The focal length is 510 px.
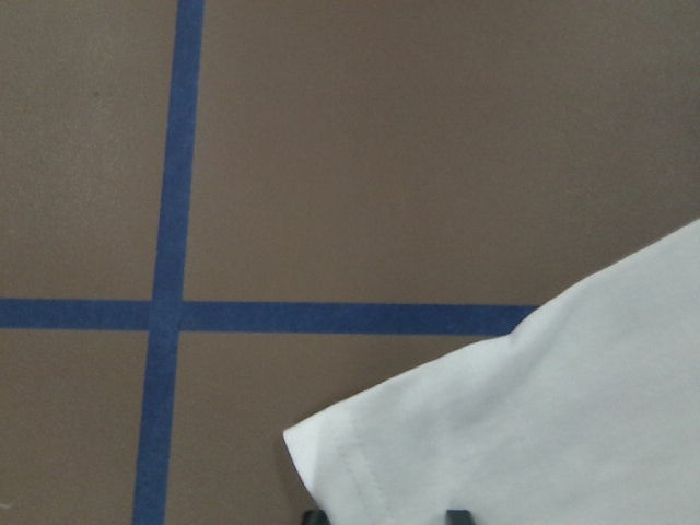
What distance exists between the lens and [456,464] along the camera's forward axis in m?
0.150

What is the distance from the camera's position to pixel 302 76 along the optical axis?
0.578ft

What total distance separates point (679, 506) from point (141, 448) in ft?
0.525

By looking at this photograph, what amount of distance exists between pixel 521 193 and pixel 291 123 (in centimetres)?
8.0

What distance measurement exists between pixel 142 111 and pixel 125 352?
0.270 ft

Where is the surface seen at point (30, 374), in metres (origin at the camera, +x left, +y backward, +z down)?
(0.101, -0.160, 0.034)

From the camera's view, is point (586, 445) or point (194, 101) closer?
point (586, 445)

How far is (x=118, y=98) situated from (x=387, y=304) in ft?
0.384

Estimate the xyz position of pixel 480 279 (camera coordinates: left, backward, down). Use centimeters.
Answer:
(-4.1, -16.2, 0.4)

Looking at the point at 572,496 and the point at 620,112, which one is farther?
the point at 620,112

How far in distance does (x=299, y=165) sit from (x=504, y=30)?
0.284ft

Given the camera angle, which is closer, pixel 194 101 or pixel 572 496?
pixel 572 496

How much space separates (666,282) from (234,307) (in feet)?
0.448

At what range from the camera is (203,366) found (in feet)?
0.522

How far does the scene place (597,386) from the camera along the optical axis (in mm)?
154

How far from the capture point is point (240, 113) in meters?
0.174

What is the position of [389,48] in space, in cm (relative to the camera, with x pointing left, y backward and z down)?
(-1.4, -17.7, -7.6)

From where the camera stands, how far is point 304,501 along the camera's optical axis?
151 millimetres

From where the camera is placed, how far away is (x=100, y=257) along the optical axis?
0.546ft

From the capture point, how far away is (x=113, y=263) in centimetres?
16.6

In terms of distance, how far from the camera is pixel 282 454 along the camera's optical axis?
0.154 meters
